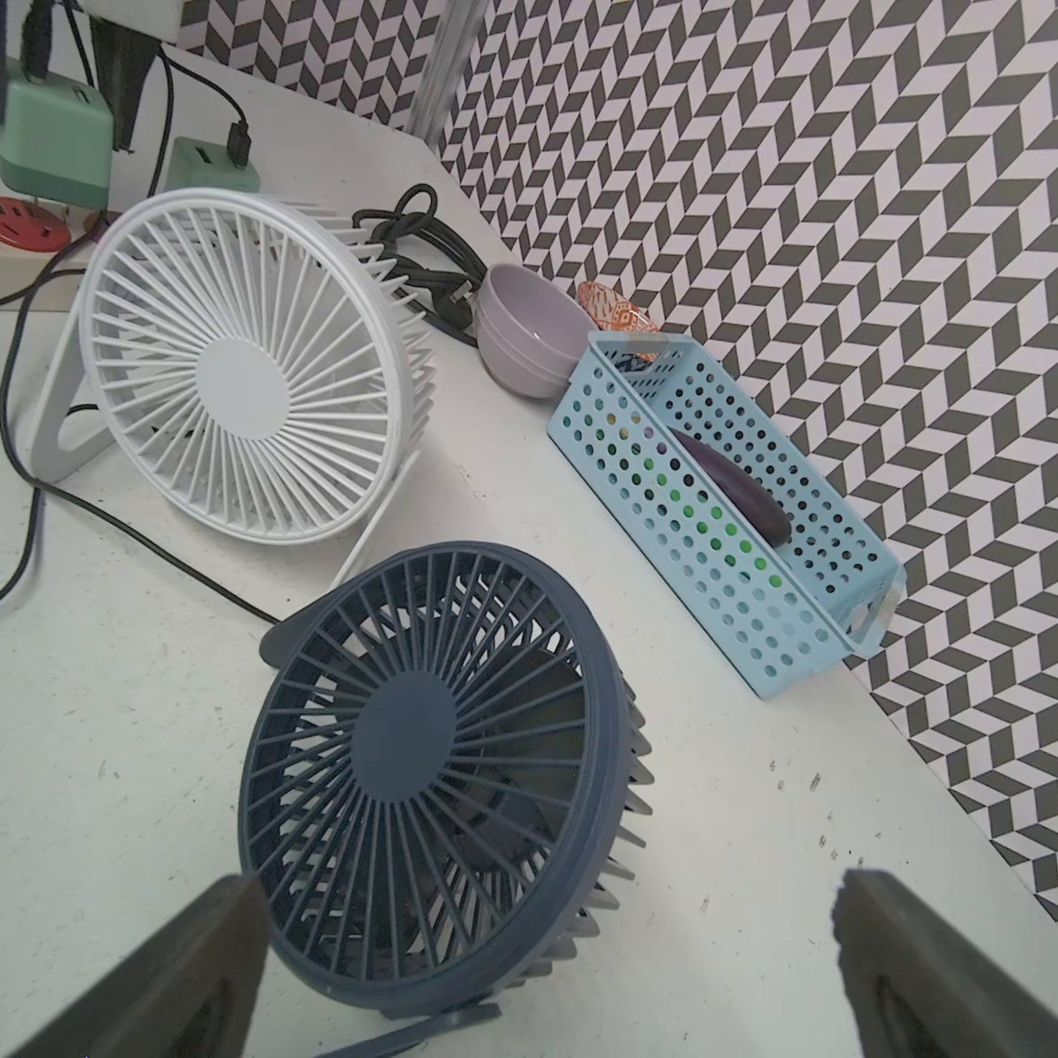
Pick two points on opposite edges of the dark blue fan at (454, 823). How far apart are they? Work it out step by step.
Physical size ≈ 12.2 cm
Edge pixels: (340, 586), (528, 978)
Size in the image = sqrt((528 - 340)^2 + (978 - 586)^2) = 435 px
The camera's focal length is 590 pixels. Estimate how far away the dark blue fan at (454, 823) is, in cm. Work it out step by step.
Depth = focal length * physical size / size in the image = 590 * 12.2 / 435 = 16.5 cm
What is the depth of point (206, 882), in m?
0.21
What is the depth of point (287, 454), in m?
0.25
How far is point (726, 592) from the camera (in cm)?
42.2
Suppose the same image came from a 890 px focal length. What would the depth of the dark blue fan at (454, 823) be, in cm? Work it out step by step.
Depth = focal length * physical size / size in the image = 890 * 12.2 / 435 = 25.0 cm
